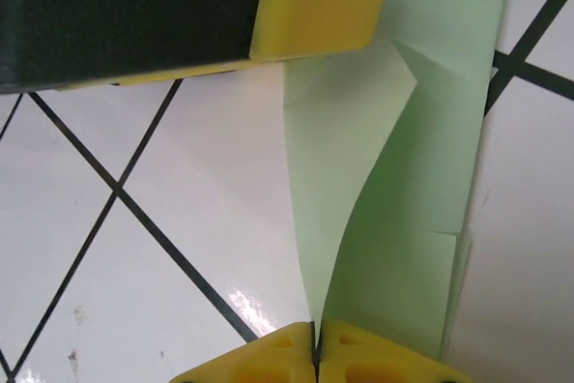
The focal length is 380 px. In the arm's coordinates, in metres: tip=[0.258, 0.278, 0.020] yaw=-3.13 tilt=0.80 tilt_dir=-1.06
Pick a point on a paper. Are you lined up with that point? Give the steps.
Paper: pixel (386, 255)
Spot straight below the gripper: (334, 337)
Gap right in the picture: about 0.015 m
Gap up in the picture: about 0.021 m
Picture right, in the arm's axes = (cos(yaw), sin(yaw)) = (cos(-3.13), sin(-3.13)) = (-1.000, -0.012)
Picture up, in the arm's axes = (-sin(yaw), cos(yaw)) = (0.012, -1.000)
Move = gap right * picture right + gap up * picture up = 0.015 * (-1.000, -0.012) + 0.021 * (0.012, -1.000) = (-0.015, -0.021) m
Target = tip + move = (0.258, 0.278) + (-0.015, -0.021) = (0.243, 0.257) m
Distance to move = sqrt((-0.015)^2 + (-0.021)^2) = 0.026 m
Lined up (within 0.02 m)? 0.026 >= 0.02, so no
